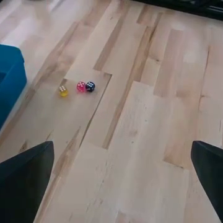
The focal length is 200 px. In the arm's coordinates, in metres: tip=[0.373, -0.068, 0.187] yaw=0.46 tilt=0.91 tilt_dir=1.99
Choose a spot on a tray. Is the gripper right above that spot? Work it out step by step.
Tray: pixel (5, 55)
Going straight down, the gripper lands at: (107, 203)
Gap right in the image ≈ -0.184 m
Gap up in the image ≈ 0.236 m
Image right, in the arm's axes = (cos(yaw), sin(yaw)) = (cos(0.46), sin(0.46)) = (0.896, 0.444)
Image up, in the arm's axes = (-sin(yaw), cos(yaw)) = (-0.444, 0.896)
Move = gap right × image right + gap up × image up = -0.184 × (0.896, 0.444) + 0.236 × (-0.444, 0.896) = (-0.270, 0.130) m
New position = tip + move = (0.373, -0.068) + (-0.270, 0.130) = (0.103, 0.062) m
Distance to move = √((-0.270)² + 0.130²) = 0.300 m
Lined up (within 0.02 m)? 0.300 ≥ 0.02, so no
